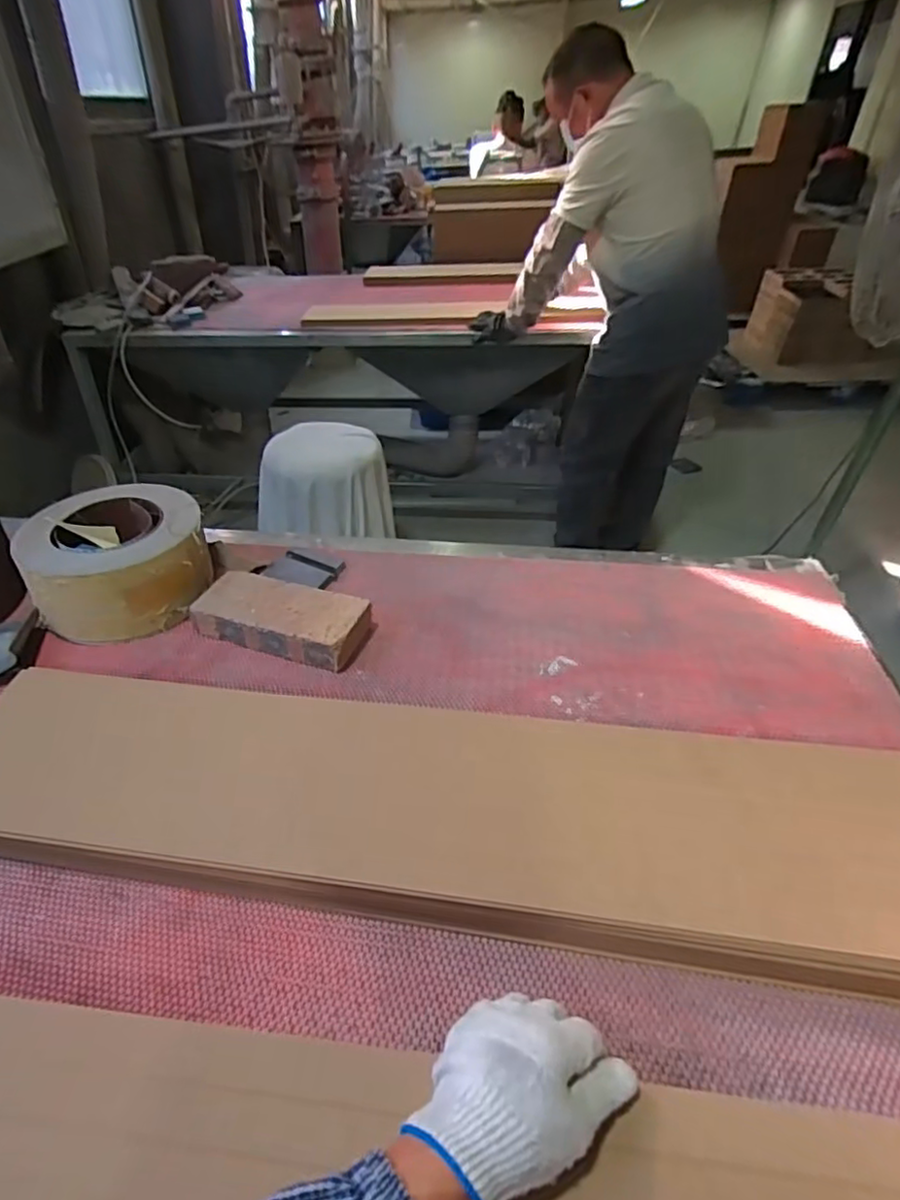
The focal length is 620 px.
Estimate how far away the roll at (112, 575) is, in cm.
90.8
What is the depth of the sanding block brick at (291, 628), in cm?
83.5
